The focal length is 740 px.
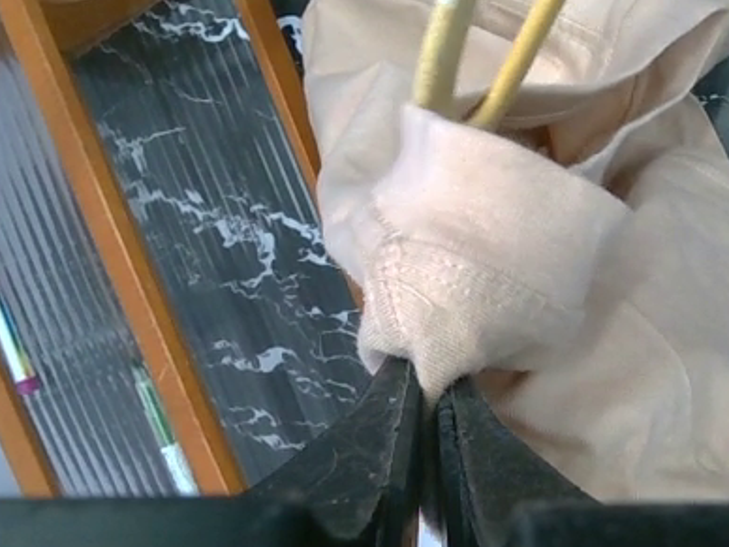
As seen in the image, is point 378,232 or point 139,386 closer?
point 378,232

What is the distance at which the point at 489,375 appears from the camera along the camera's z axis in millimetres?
145

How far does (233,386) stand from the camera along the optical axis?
1.817 feet

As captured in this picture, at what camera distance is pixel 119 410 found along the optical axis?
392 millimetres

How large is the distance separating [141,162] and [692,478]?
470mm

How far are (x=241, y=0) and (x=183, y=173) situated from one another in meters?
0.14

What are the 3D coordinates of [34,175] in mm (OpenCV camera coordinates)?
(-164, -49, 386)

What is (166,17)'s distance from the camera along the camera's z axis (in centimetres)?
51.6

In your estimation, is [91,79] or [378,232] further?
[91,79]

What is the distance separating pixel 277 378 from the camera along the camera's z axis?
0.53m

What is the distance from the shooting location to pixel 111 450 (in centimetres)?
40.1

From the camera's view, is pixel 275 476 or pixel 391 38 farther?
pixel 391 38

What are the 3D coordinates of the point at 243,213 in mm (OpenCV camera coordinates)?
(-82, -41, 519)

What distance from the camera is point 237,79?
49.9 cm

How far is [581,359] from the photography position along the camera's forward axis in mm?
159

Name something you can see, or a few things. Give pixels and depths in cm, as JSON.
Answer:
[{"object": "t-shirt", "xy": [491, 247], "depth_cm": 13.5}]

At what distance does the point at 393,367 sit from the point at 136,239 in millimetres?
262

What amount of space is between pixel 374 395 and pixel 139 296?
265mm
